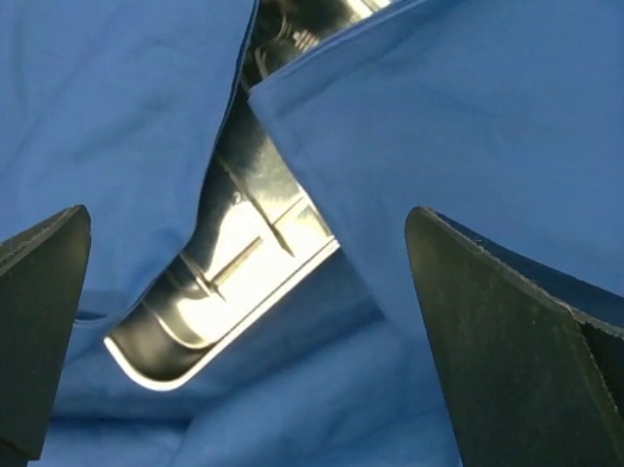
> Do you know how far the fingertips are from the cloth @ (513, 97)? In centimeters, please. Tell me briefly.
approx 13.8 cm
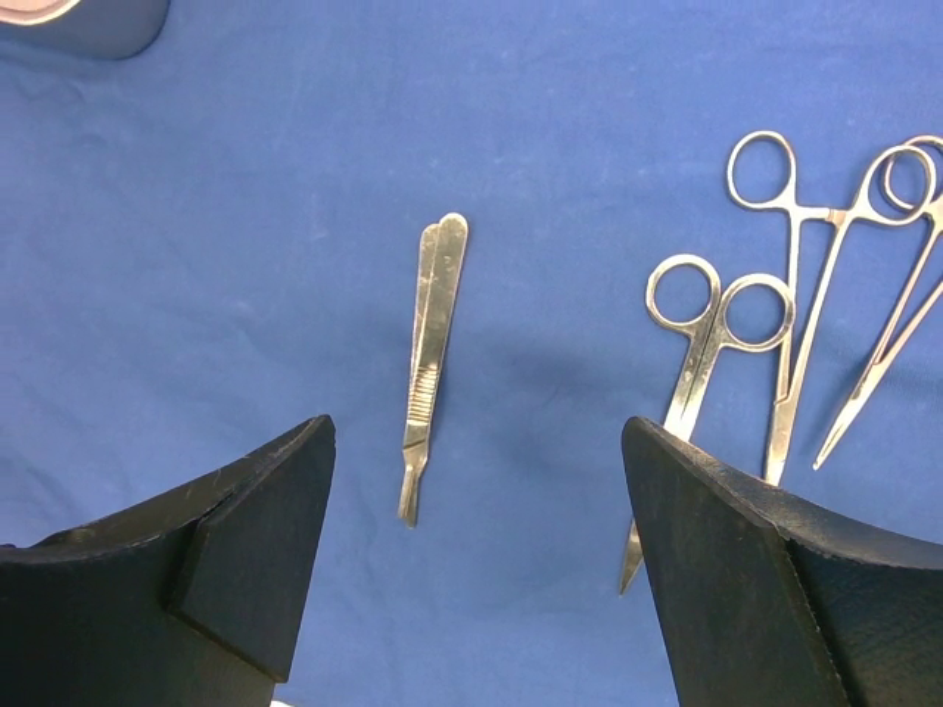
> Do you know how far the fingertips are from the cloth @ (221, 195)? In centimeters, please. Tell me briefly.
approx 16.6 cm
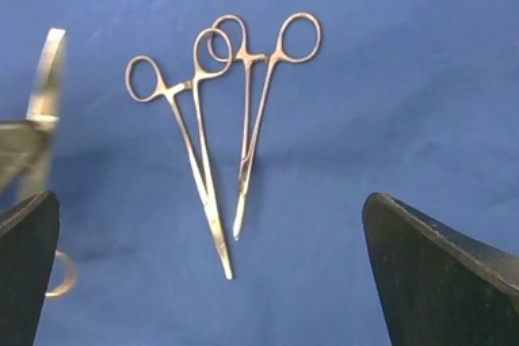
> Do you know how far the fingertips are from the scissors @ (199, 73)? In centimeters, please. Tell me briefly.
approx 16.7 cm
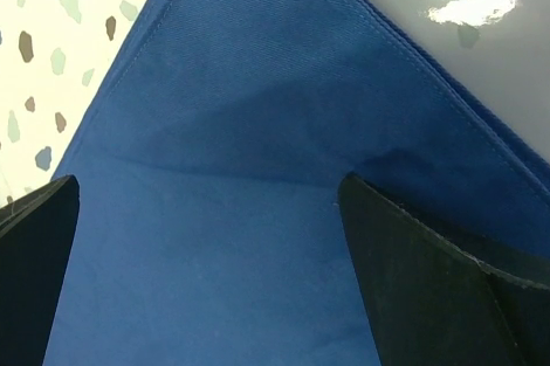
> Do you know how far the fingertips are from the cloth @ (258, 84)? In centimeters, please. Tell me briefly.
approx 3.8 cm
